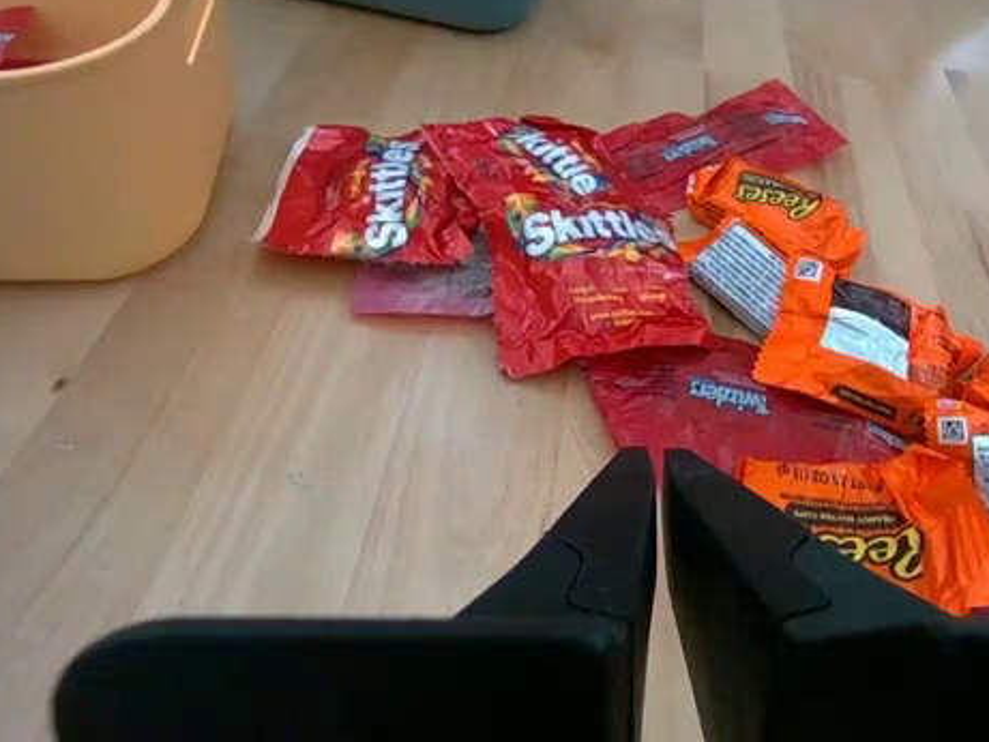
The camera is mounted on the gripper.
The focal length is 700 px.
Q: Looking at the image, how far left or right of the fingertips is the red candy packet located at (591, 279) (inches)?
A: left by 0.5 inches
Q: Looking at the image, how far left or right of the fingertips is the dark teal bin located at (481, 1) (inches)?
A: left by 2.6 inches
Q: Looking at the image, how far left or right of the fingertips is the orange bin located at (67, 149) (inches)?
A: left by 5.6 inches
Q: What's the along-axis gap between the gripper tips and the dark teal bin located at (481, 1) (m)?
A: 0.268 meters
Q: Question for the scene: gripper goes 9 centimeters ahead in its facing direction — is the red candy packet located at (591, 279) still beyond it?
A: yes
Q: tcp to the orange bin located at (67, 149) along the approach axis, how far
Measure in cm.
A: 8.1 centimeters
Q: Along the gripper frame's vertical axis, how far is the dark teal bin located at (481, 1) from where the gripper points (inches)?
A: up by 4.1 inches
